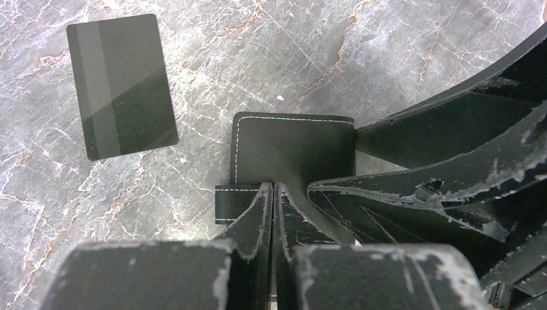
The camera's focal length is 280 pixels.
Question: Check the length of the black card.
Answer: 3.3 inches.

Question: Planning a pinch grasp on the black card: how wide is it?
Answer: 2.1 inches.

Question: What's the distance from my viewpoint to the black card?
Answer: 6.7 inches.

